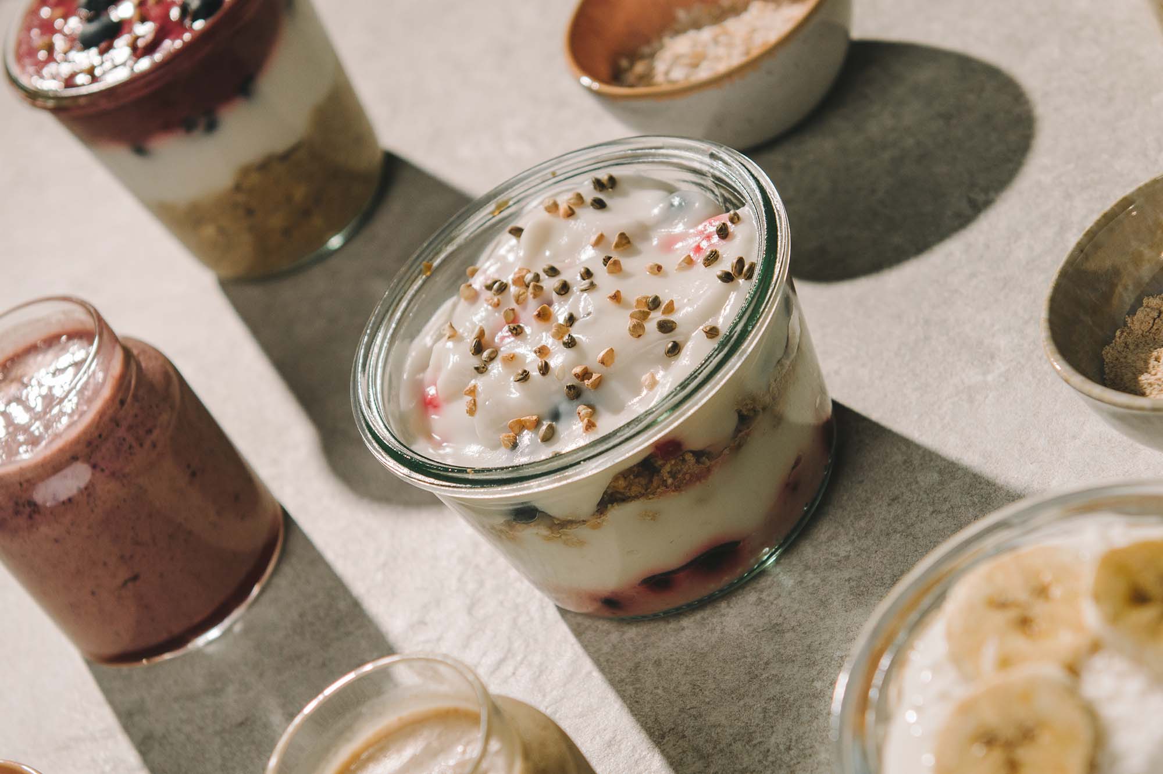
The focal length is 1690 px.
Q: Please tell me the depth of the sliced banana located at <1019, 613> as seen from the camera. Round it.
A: Looks like 32 cm.
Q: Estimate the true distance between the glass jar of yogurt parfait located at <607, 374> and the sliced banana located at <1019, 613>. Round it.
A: That's roughly 10 cm.
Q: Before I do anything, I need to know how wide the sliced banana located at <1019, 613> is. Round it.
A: 3 cm
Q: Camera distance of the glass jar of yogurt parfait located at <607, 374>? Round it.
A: I'd estimate 37 cm.
